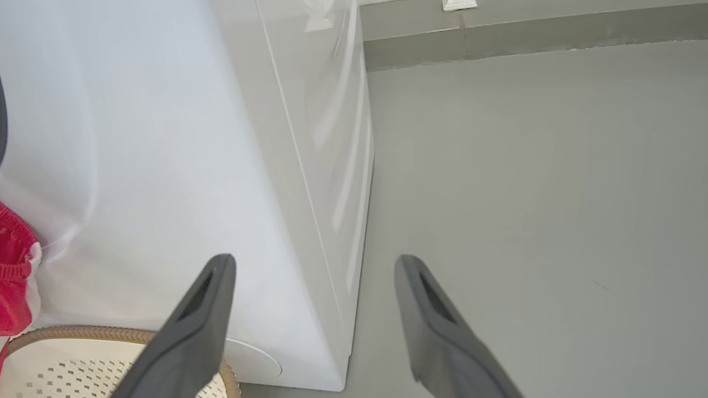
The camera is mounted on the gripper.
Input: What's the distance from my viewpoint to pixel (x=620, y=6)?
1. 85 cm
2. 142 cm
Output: 1
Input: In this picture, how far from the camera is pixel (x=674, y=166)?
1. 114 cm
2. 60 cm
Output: 2
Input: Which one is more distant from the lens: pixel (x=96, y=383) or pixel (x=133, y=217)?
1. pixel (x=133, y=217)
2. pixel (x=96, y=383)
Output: 2
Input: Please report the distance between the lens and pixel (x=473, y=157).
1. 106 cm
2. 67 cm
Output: 2
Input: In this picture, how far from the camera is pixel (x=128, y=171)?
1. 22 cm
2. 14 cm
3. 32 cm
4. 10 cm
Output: 1
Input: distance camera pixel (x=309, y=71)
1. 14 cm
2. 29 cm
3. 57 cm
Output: 2
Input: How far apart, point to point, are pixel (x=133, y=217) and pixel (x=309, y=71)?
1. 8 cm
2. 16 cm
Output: 2
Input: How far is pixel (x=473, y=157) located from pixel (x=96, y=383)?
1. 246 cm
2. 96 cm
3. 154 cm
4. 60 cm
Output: 4
